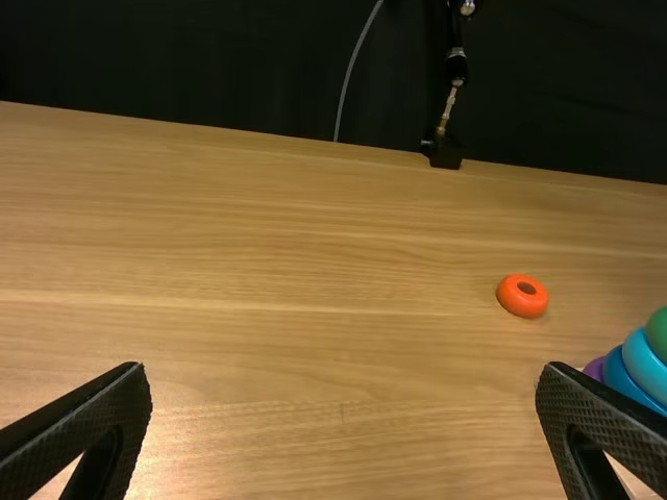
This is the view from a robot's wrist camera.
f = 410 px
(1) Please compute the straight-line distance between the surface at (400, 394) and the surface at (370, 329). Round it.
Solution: Just about 2in.
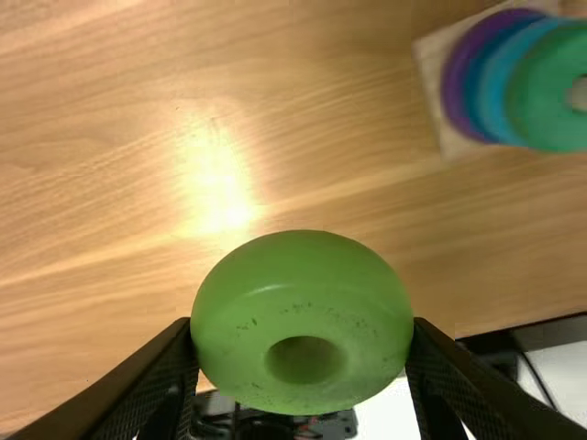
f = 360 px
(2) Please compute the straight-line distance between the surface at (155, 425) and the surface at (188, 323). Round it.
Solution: Just about 1in.
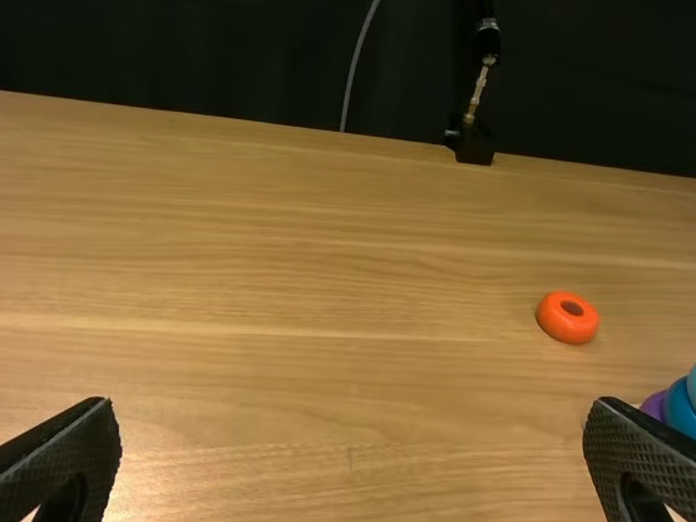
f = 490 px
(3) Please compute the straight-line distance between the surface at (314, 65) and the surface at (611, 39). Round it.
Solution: Just about 16in.
